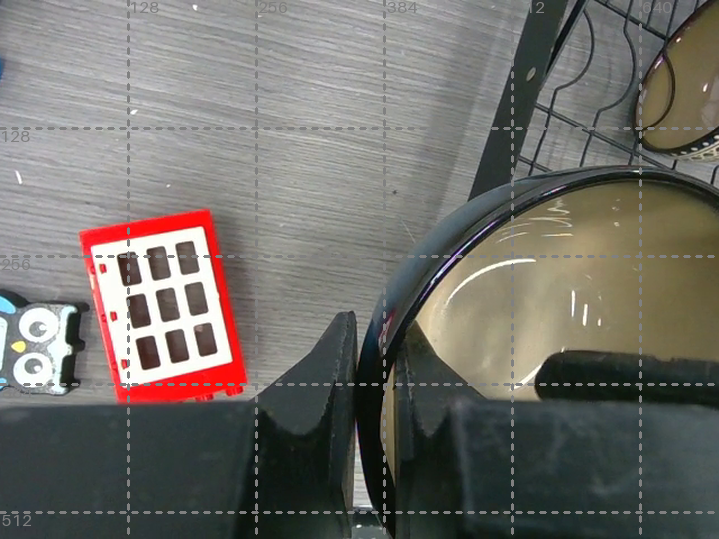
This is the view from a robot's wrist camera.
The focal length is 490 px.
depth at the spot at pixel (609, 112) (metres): 0.33
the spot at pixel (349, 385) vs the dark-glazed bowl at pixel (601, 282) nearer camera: spot at pixel (349, 385)
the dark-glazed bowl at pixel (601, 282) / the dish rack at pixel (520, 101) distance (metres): 0.15
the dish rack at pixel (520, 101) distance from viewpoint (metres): 0.27
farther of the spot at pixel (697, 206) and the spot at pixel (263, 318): spot at pixel (263, 318)
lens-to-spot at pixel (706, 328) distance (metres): 0.14
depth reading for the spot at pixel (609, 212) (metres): 0.13
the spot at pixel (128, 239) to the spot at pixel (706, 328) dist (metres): 0.25
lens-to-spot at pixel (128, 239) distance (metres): 0.25
